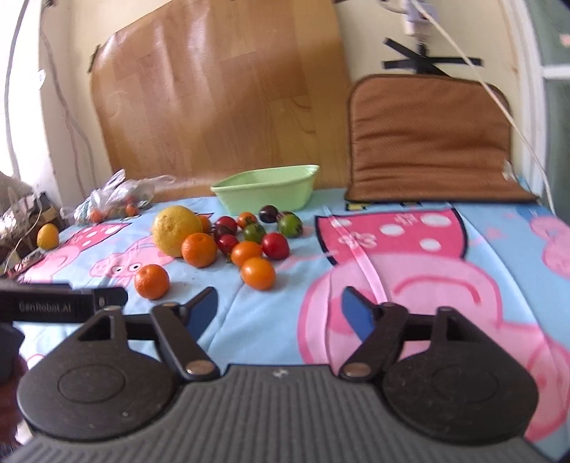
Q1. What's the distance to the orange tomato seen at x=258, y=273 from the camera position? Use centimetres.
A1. 23.1 centimetres

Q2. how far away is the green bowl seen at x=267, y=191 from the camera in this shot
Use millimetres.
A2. 399 millimetres

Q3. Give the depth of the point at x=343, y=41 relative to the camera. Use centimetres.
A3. 42.5 centimetres

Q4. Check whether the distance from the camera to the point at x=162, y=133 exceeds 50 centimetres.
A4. yes

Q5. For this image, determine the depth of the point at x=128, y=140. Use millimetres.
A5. 679 millimetres

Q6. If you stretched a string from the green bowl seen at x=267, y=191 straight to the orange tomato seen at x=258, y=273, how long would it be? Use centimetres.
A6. 19.4 centimetres

